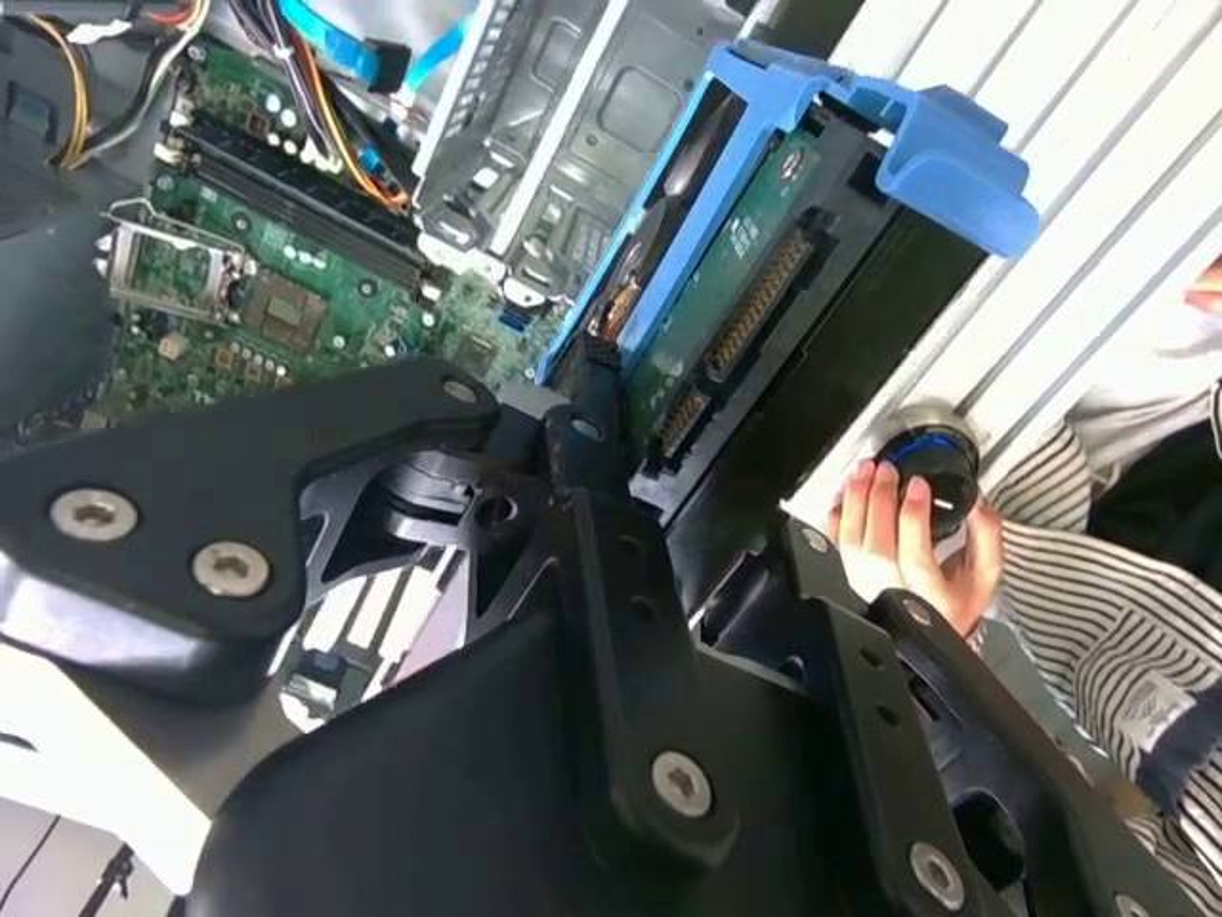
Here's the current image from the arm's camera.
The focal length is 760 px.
How do the blue drive-cage latch near (x=948, y=167) and the white sticker near (x=1156, y=702) compare, which is closer to the camera?
A) the white sticker
B) the blue drive-cage latch
B
Determine the length of the white sticker near (x=1156, y=702).
A) 9.9 cm
B) 29.4 cm
C) 5.7 cm
D) 17.0 cm
C
distance the blue drive-cage latch near (x=948, y=167) and the white sticker near (x=1156, y=702)
A) 70.1 cm
B) 109.6 cm
A
